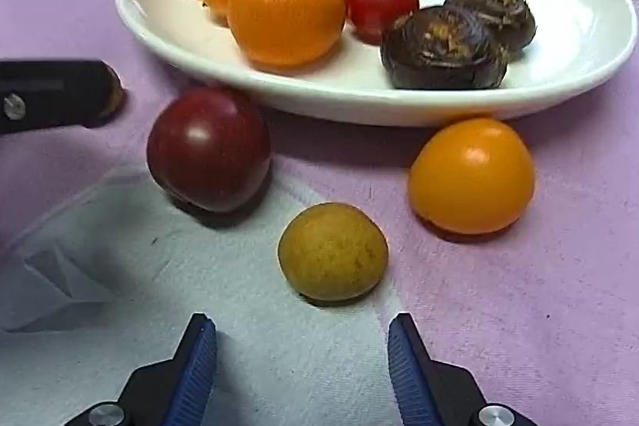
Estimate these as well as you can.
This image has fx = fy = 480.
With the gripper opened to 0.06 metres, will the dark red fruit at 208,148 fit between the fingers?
Yes.
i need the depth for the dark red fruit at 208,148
13.1 centimetres.
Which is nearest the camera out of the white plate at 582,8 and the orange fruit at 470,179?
The orange fruit.
